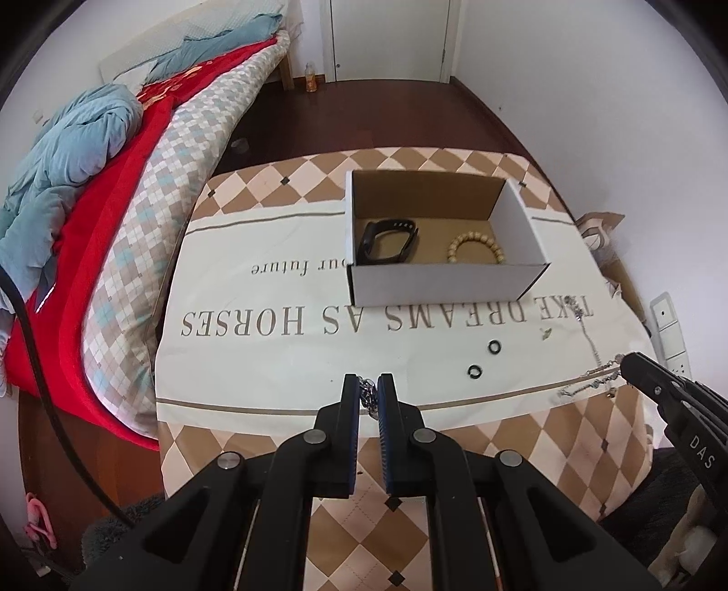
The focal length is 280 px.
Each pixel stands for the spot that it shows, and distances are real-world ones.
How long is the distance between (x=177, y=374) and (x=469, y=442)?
0.292m

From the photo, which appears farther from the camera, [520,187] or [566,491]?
[520,187]

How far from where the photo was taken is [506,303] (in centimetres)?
27.1

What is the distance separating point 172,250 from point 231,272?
0.180 metres

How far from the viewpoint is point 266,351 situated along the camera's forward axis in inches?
9.86

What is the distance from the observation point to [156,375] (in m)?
0.235

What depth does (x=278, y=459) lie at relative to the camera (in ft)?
0.203

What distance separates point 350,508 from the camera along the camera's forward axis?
0.189 meters

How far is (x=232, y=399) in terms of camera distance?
0.229 metres

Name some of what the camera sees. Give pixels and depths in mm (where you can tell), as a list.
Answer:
- black wristband (387,241): 302 mm
- wooden bead bracelet (476,248)
- open white cardboard box (446,284): 236 mm
- heavy silver curb-link chain (367,396)
- bench (255,364): 245 mm

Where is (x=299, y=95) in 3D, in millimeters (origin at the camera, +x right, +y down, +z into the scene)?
(-456, -1441, 1443)

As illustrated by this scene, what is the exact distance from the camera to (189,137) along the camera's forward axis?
435 millimetres

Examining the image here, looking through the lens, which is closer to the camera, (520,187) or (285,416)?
(285,416)

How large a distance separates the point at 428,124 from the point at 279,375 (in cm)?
148.4

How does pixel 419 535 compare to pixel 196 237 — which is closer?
pixel 419 535

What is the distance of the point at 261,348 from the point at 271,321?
0.029 m

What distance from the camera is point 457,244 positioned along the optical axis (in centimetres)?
29.4

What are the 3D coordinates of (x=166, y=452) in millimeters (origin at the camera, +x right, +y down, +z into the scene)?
(-202, 146, 200)
